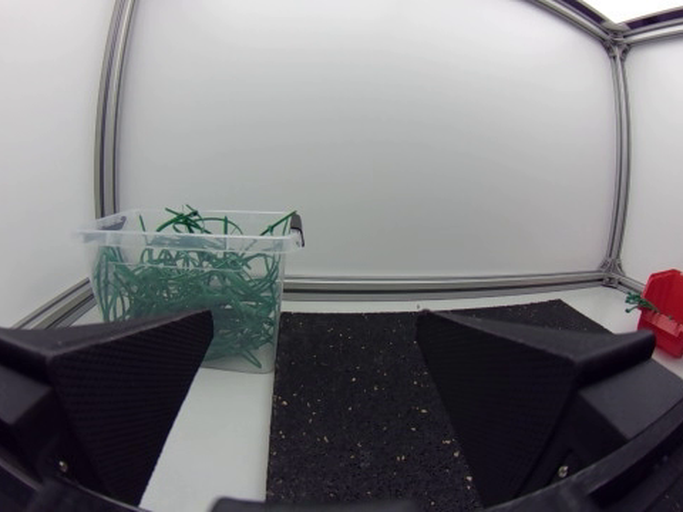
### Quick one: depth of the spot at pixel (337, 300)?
about 0.617 meters

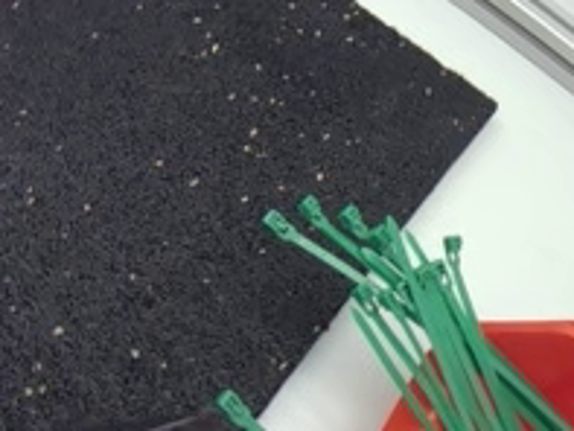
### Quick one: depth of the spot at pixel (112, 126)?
about 0.393 meters

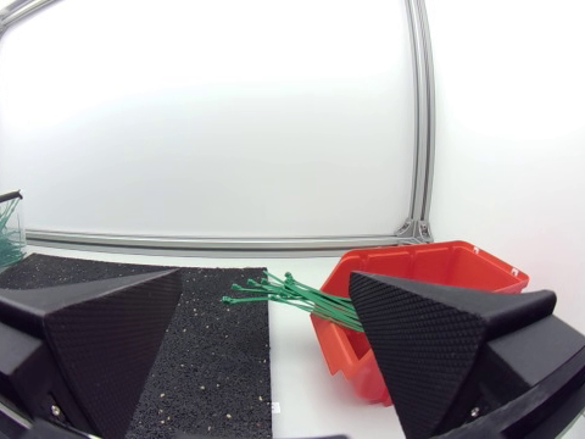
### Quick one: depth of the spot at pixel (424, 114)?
about 0.564 meters

